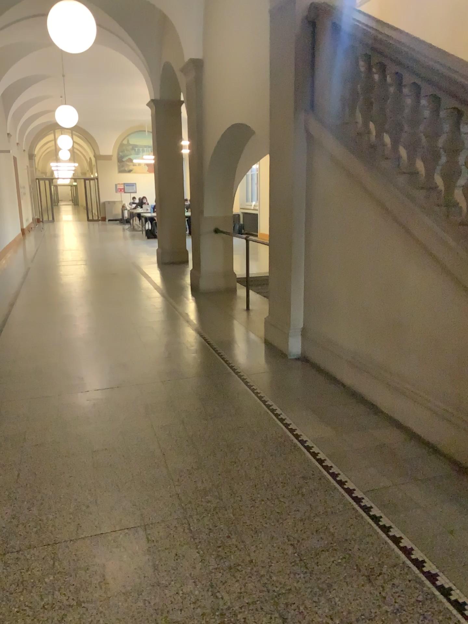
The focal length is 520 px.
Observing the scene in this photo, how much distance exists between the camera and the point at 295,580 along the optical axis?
206 cm

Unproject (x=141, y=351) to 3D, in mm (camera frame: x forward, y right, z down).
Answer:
(4906, -870, 436)

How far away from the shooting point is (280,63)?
4453mm

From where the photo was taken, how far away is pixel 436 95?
119 inches

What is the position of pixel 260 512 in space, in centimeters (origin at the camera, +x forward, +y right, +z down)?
(248, 13, 99)

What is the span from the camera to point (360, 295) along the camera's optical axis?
3.78 metres

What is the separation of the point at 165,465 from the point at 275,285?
2.40 metres

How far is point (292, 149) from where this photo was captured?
177 inches

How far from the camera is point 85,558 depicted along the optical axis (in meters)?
2.18

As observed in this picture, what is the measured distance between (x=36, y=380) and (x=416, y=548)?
317 centimetres

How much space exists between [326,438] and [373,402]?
638mm

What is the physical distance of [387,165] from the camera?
3484mm

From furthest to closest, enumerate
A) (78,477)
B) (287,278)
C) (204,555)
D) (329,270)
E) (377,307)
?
1. (287,278)
2. (329,270)
3. (377,307)
4. (78,477)
5. (204,555)

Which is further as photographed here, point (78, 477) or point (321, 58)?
point (321, 58)

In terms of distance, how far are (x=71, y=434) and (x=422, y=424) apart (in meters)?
2.20

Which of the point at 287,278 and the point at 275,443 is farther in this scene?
the point at 287,278

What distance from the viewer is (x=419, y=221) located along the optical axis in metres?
3.06

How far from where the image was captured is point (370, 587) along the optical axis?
202cm

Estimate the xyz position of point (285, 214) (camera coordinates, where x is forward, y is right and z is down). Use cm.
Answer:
(469, 47, -82)

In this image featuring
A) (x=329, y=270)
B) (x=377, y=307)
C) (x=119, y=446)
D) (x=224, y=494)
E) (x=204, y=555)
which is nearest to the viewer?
(x=204, y=555)

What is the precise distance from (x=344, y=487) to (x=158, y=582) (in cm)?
108

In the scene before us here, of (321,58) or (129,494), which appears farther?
(321,58)

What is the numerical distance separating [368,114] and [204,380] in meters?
2.35
